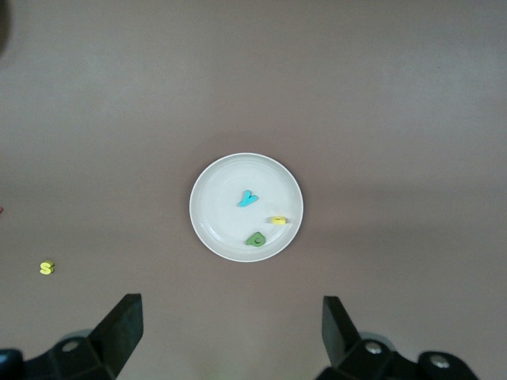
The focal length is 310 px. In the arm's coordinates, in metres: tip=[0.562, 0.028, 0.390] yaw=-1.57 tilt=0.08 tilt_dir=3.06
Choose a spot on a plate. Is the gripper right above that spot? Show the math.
Plate: at (245, 189)
Where the gripper would land: (248, 182)
Offset right in the image ≈ -0.005 m
Offset up in the image ≈ -0.013 m
Image right, in the arm's axes = (cos(yaw), sin(yaw)) = (cos(-1.57), sin(-1.57)) = (0.001, -1.000)
Image up, in the arm's axes = (-sin(yaw), cos(yaw)) = (1.000, 0.001)
Move = offset right × image right + offset up × image up = -0.005 × (0.001, -1.000) + (-0.013) × (1.000, 0.001) = (-0.013, 0.005) m
Goal = tip + move = (0.562, 0.028) + (-0.013, 0.005) = (0.549, 0.033) m
Distance to move = √((-0.013)² + 0.005²) = 0.014 m
Lined up (within 0.02 m)? 0.014 < 0.02, so yes
